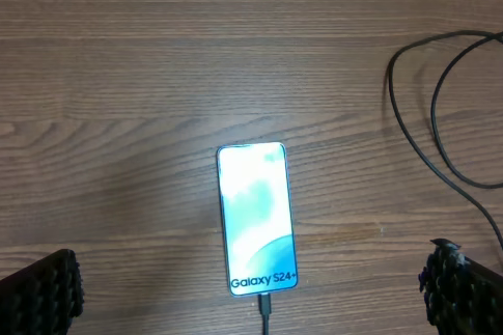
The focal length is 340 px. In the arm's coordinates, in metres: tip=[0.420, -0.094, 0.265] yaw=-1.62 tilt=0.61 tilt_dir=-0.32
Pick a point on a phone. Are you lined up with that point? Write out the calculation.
Phone: at (254, 188)
Spot straight below the gripper: (194, 211)
Gap right in the picture ≈ 0.063 m
Gap up in the picture ≈ 0.025 m
Picture right, in the arm's axes = (cos(yaw), sin(yaw)) = (cos(-1.62), sin(-1.62)) = (-0.049, -0.999)
Picture up, in the arm's axes = (-sin(yaw), cos(yaw)) = (0.999, -0.049)
Move = gap right × picture right + gap up × picture up = 0.063 × (-0.049, -0.999) + 0.025 × (0.999, -0.049) = (0.022, -0.064) m
Target = tip + move = (0.420, -0.094) + (0.022, -0.064) = (0.442, -0.158) m
Length of the move = √(0.022² + (-0.064)²) = 0.068 m
Lined up (within 0.02 m)? 0.068 ≥ 0.02, so no
